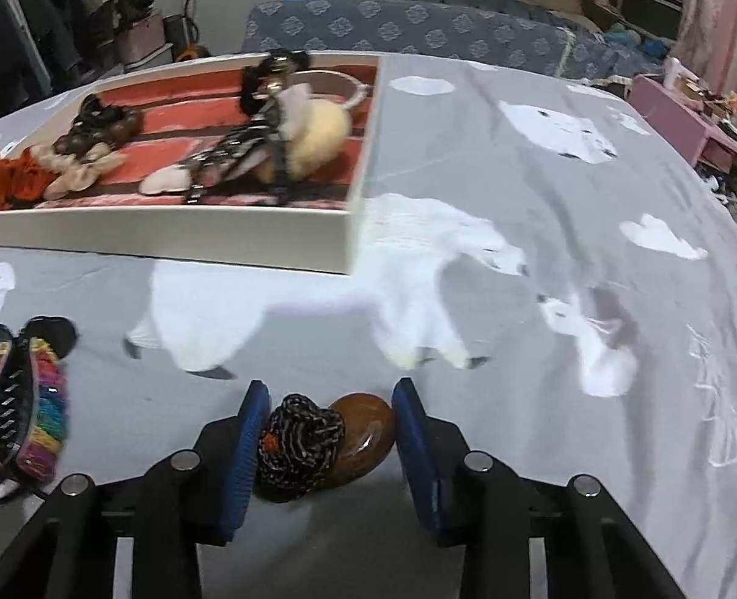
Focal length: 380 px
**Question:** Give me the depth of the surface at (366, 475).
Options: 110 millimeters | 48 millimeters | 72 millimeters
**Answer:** 110 millimeters

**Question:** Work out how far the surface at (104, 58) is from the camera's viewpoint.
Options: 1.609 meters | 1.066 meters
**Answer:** 1.609 meters

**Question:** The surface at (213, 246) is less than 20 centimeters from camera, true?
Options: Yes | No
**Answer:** Yes

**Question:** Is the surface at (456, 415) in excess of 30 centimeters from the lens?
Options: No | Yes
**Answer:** No

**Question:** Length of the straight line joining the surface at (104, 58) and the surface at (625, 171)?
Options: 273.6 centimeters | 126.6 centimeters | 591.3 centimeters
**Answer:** 273.6 centimeters

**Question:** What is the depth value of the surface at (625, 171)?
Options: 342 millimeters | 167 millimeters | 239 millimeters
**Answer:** 239 millimeters

